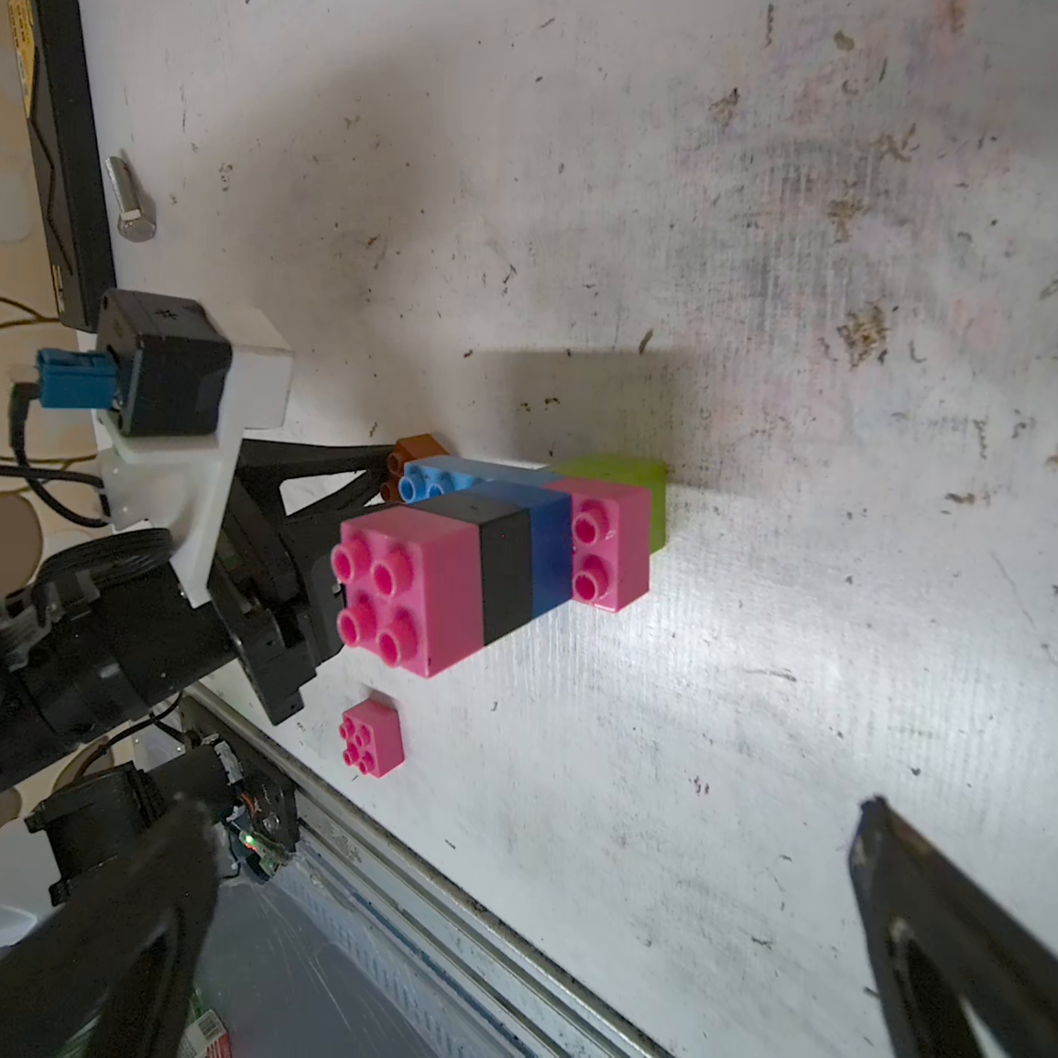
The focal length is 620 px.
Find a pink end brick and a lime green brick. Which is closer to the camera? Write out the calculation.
Pink end brick: pixel (405, 560), depth ≈ 15.0 cm
Lime green brick: pixel (613, 468), depth ≈ 21.8 cm
Compare the depths: 15.0 < 21.8
Closer to the camera: pink end brick
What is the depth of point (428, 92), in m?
0.255
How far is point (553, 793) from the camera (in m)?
0.290
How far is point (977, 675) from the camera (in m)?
0.172
